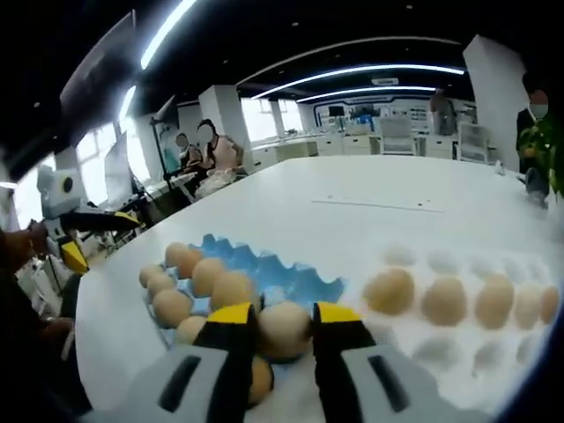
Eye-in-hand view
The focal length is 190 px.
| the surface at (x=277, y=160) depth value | 303cm |
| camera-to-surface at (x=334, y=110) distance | 468cm |
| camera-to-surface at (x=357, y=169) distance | 60cm |
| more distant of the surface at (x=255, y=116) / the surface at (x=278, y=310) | the surface at (x=255, y=116) |
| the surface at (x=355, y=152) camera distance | 226cm |
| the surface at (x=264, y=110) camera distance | 527cm |
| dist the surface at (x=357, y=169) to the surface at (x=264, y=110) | 581cm |
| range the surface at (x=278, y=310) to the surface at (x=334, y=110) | 580cm |
